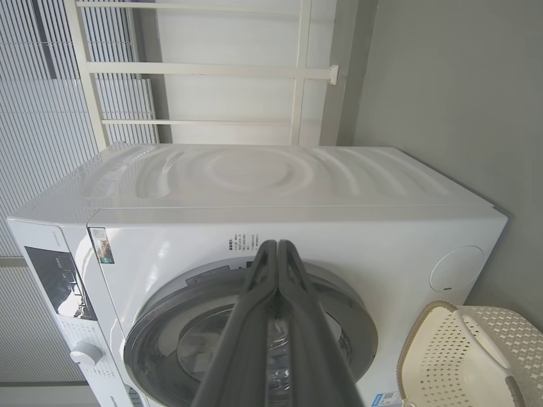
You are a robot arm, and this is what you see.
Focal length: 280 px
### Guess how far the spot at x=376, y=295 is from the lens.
49.7 centimeters

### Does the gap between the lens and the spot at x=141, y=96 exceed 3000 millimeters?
No

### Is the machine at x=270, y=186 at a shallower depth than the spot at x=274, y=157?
Yes

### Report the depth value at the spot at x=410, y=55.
81.8 centimeters

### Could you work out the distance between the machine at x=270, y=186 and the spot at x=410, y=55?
61.1 centimeters

